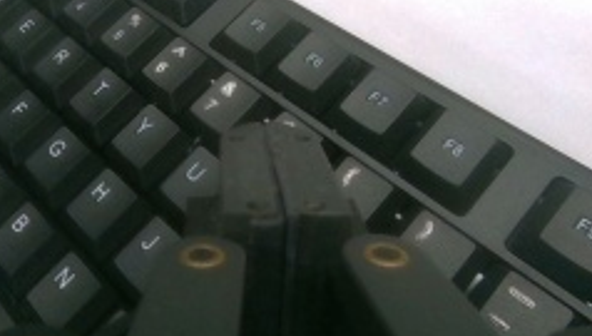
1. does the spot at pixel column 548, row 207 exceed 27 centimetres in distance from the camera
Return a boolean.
false
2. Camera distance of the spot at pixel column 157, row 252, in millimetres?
The camera is 117 millimetres from the spot at pixel column 157, row 252.
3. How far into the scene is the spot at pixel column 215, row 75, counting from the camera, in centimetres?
Approximately 14.0 centimetres.
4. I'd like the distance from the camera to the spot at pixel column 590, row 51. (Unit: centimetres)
Close to 14.9 centimetres.
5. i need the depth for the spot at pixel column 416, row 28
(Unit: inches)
It's 6.2 inches away.
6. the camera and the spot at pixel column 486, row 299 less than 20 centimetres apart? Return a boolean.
true
